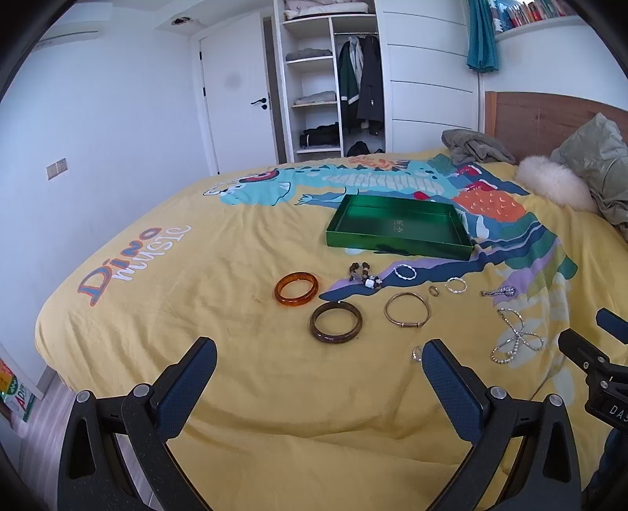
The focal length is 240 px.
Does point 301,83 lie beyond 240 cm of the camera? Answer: No
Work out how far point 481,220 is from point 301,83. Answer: Around 203.7 cm
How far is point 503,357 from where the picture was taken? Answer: Around 24.0 cm
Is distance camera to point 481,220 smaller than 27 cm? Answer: No
